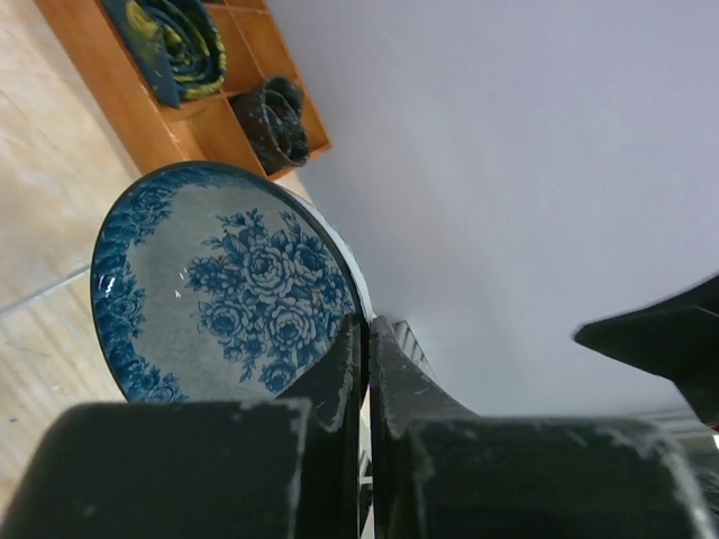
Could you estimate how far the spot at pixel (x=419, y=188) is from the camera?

About 60.4 centimeters

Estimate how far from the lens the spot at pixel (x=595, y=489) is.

About 3.0 centimeters

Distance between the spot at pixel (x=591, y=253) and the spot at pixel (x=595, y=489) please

About 62.8 centimeters

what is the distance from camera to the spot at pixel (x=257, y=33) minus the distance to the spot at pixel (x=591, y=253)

About -7.7 centimeters

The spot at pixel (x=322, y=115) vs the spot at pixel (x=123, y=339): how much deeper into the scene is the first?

About 41.2 centimeters

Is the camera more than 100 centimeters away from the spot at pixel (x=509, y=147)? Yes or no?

No

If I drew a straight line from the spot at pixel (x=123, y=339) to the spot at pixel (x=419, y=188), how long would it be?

About 48.5 centimeters

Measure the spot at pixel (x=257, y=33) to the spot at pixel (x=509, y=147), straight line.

About 33.2 centimeters

